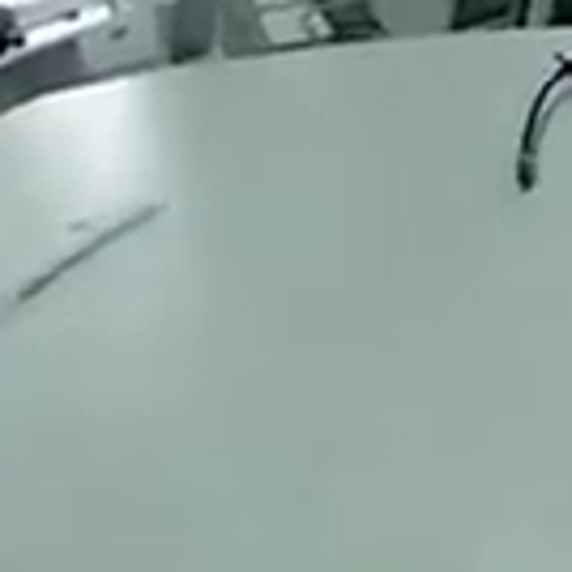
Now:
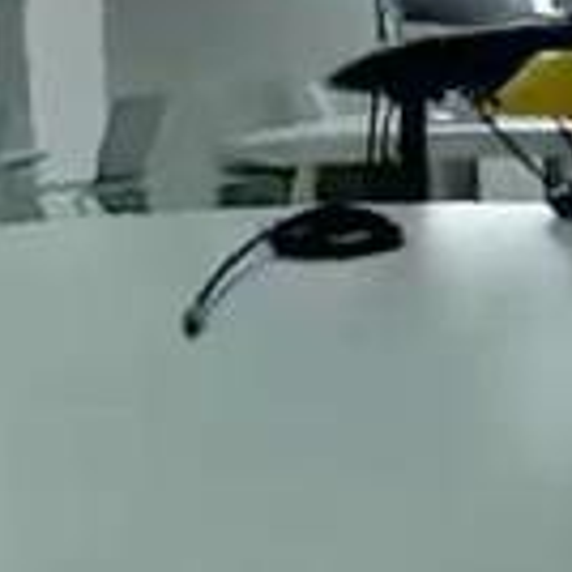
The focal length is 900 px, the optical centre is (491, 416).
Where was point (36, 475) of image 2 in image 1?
[402, 376]
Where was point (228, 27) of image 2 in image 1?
out of view
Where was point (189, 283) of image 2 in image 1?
[509, 124]
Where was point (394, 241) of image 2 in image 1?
out of view
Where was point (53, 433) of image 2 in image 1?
[404, 319]
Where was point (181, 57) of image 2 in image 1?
out of view
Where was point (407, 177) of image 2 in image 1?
out of view
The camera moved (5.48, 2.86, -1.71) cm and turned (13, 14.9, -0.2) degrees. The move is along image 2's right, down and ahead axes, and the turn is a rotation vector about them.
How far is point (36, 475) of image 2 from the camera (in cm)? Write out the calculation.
Same point in image 1: (402, 376)
Lens distortion: too large to triangulate
Estimated depth ~ 27.2 cm
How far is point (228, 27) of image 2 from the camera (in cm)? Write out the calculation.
Same point in image 1: out of view, so can't triangulate
Estimated depth ~ 454.3 cm
